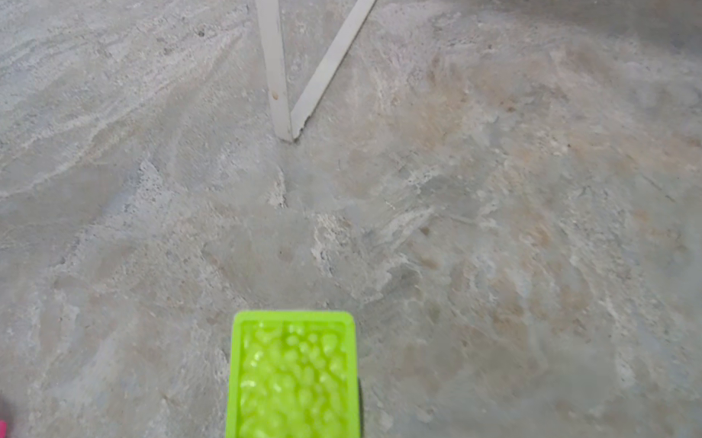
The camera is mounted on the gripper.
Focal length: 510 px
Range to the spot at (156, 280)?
Its depth is about 0.250 m.
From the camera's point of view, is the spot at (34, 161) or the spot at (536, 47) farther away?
That's the spot at (536, 47).
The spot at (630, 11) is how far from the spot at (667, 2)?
I'd say 0.025 m.
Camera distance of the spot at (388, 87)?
Roughly 0.316 m from the viewpoint.
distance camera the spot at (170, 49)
Estimated at 0.335 m.
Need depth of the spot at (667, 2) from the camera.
0.354 m from the camera.
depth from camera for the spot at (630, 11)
I'd say 0.350 m.
